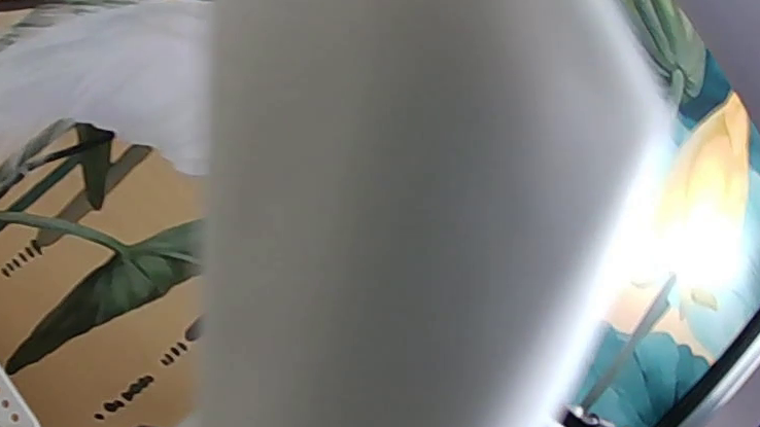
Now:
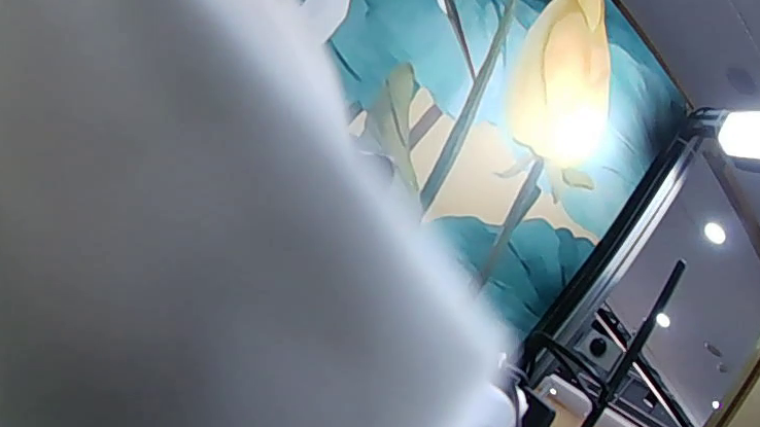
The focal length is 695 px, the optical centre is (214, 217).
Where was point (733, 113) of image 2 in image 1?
out of view
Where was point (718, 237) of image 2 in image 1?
out of view
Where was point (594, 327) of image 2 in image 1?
out of view
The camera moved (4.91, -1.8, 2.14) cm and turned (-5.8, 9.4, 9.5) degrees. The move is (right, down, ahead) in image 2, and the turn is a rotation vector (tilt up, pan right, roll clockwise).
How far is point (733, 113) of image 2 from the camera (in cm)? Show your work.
Same point in image 1: out of view, so can't triangulate
Depth by eye ≈ 64.4 cm
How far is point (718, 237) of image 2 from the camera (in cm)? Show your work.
Same point in image 1: out of view, so can't triangulate
Depth by eye ≈ 290.1 cm
